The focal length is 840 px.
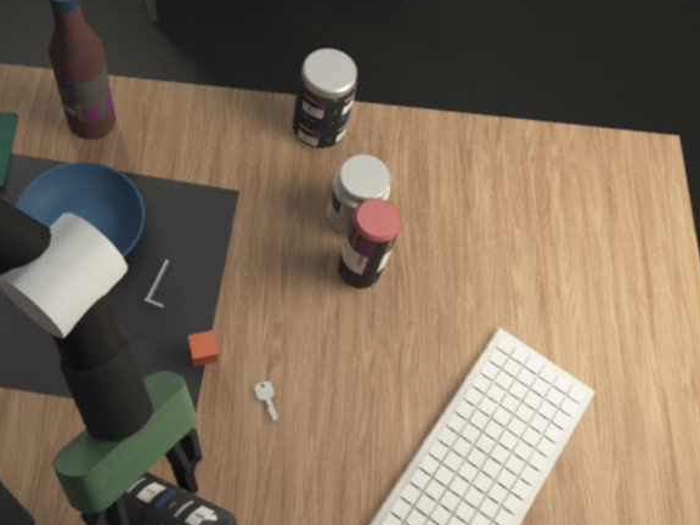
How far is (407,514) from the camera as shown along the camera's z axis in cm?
88.9

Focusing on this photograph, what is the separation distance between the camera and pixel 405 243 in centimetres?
104.4

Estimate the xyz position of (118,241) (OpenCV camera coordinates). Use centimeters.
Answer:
(-27.3, -2.5, 98.1)

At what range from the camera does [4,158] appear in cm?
100.7

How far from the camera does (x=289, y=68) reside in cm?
192.7

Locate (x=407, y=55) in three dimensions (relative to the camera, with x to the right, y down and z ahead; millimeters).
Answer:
(136, -489, 1992)

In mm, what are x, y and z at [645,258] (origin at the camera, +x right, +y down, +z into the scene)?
(374, -5, 1084)

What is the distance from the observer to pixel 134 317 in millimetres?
952

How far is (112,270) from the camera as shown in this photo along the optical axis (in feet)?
1.993

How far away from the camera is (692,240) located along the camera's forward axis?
1.106 m

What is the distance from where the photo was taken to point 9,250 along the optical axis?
0.577 m

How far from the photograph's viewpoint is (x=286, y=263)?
3.311 ft

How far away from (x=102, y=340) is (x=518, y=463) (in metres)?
0.504

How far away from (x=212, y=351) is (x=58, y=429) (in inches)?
7.13
